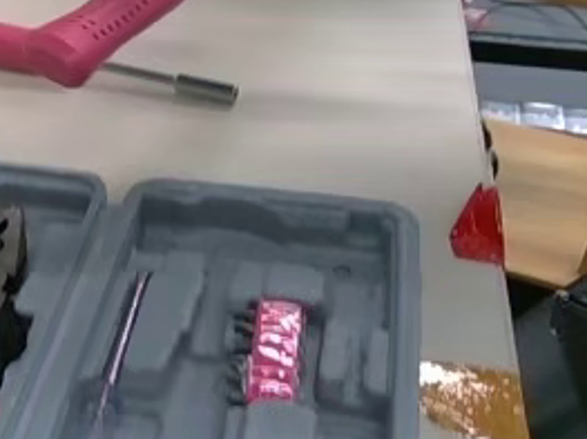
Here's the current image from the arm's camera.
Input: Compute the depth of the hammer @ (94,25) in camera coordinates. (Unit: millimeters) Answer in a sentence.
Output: The z-distance from the camera to the hammer @ (94,25) is 465 millimeters.
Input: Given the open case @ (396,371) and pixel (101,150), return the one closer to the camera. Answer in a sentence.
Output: Weighing the open case @ (396,371) against pixel (101,150) for camera distance, the nearer is the open case @ (396,371).
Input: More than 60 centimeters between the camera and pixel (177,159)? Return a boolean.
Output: False
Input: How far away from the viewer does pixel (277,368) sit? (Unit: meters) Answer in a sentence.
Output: In this image, the depth of pixel (277,368) is roughly 0.296 meters.
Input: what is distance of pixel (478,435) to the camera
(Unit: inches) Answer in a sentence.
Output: Seen from the camera, pixel (478,435) lies at a depth of 12.1 inches.
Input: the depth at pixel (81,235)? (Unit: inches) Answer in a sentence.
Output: Pixel (81,235) appears at a camera distance of 13.7 inches.
